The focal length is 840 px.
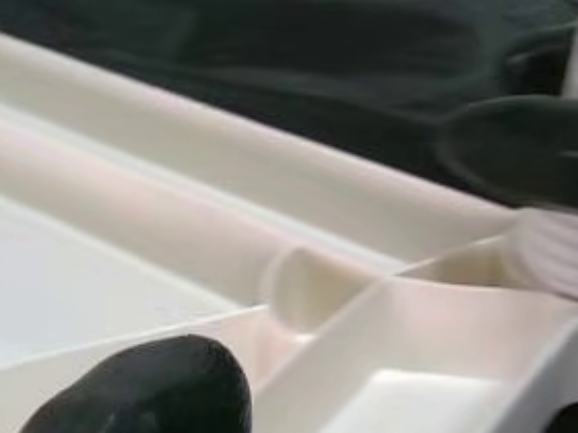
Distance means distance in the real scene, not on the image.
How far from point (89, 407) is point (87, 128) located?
27.8 centimetres

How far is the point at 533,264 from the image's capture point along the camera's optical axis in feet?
0.71

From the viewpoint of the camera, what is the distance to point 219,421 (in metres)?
0.09

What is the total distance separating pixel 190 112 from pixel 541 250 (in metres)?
0.14

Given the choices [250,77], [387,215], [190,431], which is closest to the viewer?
[190,431]

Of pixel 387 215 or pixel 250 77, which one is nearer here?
pixel 387 215

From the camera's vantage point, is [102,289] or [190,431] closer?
[190,431]

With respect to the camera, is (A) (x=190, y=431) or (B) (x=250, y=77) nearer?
(A) (x=190, y=431)

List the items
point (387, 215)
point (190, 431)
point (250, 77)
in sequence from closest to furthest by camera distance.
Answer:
1. point (190, 431)
2. point (387, 215)
3. point (250, 77)

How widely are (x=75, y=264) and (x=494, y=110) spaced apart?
0.15 metres

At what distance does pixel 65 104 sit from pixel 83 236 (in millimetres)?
72

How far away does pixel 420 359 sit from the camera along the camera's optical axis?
218 mm

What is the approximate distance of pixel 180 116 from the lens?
1.023 feet

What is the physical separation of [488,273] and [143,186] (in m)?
0.12

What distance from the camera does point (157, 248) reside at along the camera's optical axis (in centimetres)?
28.1

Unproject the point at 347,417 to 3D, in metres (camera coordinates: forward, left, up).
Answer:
(0.200, -0.014, -0.048)

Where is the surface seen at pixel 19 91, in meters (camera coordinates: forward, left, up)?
(0.365, 0.105, 0.048)

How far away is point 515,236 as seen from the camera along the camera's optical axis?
22.5cm

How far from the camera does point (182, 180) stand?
12.37 inches

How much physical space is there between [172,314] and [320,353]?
0.07 metres

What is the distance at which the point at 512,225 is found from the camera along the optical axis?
0.23 metres

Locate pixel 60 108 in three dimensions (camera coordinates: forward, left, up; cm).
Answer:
(35.1, 8.6, 4.1)

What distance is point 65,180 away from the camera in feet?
1.01
